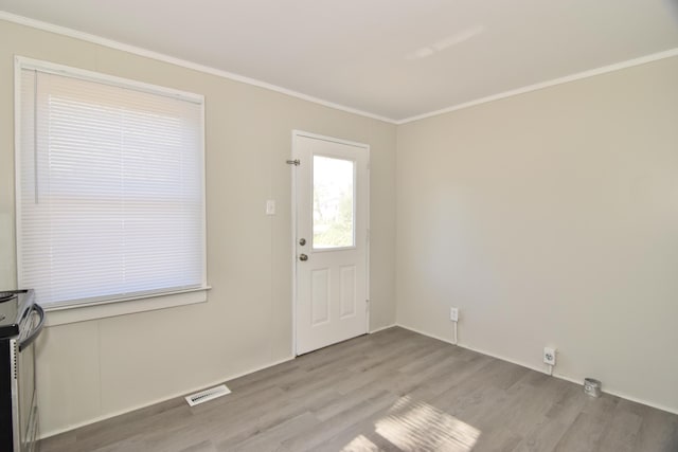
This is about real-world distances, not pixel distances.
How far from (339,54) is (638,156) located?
7.24 feet

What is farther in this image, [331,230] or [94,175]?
[331,230]

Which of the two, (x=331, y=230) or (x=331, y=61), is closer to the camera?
(x=331, y=61)

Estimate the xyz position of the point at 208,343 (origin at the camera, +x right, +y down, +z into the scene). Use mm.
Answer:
(-999, 898, 2586)

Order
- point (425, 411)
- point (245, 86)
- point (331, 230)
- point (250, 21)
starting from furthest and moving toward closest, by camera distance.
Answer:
point (331, 230) > point (245, 86) > point (425, 411) > point (250, 21)

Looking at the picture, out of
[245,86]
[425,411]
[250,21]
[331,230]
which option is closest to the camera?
[250,21]

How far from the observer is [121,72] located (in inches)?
86.1

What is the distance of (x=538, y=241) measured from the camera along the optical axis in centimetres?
286

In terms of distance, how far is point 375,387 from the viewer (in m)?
2.58

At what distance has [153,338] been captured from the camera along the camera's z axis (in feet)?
7.68

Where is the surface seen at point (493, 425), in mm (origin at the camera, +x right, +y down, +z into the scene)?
(971, 1254, 2133)

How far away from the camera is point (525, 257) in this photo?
2938 millimetres

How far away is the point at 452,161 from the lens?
3.45 meters

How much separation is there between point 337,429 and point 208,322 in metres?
1.22

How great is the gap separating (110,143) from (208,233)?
847mm

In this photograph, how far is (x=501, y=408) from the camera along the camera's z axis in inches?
91.2

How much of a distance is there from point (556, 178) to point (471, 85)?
1.03 meters

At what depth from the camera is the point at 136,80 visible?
2236mm

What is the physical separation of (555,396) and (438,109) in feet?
8.92

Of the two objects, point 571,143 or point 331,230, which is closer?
point 571,143

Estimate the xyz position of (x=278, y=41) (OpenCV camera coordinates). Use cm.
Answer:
(-39, -117, 215)

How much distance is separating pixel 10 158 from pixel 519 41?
3.05m

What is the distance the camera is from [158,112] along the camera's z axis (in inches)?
91.4
